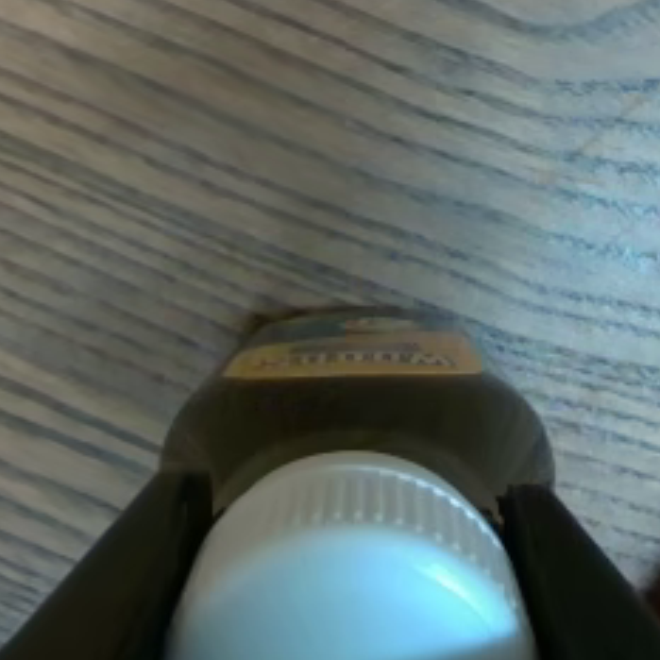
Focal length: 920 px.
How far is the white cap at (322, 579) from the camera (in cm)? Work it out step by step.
Physical size ≈ 2.6 cm
Endpoints: (191, 579), (514, 579)
Apparent size = 514 − 191 = 323 px
Depth = focal length × physical size ÷ apparent size = 920 × 2.6 ÷ 323 = 7.4 cm
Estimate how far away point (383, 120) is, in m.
0.180
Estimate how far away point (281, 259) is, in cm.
18.0
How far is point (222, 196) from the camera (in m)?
0.181
